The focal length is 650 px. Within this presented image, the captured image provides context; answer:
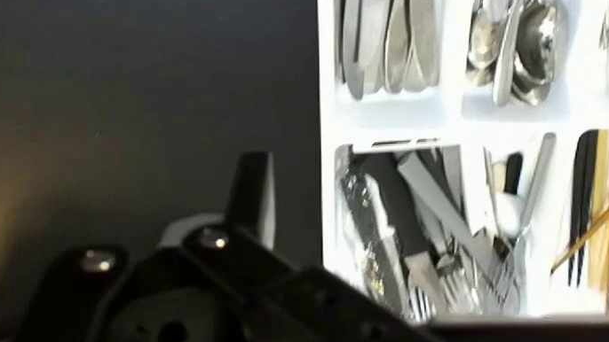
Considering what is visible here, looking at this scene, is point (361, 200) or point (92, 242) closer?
point (361, 200)

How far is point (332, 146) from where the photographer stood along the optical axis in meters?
0.47

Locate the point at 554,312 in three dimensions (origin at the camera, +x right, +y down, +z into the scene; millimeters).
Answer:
(223, 126, 584)

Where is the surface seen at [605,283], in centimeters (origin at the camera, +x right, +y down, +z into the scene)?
(26.4, 9.8, 57.1)

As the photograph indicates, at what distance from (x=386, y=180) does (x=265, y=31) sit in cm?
14.8

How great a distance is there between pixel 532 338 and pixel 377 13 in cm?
37.7

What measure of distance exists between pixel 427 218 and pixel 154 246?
236 mm

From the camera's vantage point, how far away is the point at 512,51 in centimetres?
45.8

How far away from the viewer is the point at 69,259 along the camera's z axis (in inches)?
4.34

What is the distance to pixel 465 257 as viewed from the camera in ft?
1.81

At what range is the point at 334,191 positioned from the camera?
0.51m

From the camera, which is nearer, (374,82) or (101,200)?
(374,82)

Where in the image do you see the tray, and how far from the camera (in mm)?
(400, 129), 473 mm

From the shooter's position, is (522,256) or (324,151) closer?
(324,151)

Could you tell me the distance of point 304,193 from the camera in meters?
0.55

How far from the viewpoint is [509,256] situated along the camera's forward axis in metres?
0.56

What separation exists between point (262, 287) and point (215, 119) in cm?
41.5

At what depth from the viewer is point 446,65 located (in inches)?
17.95
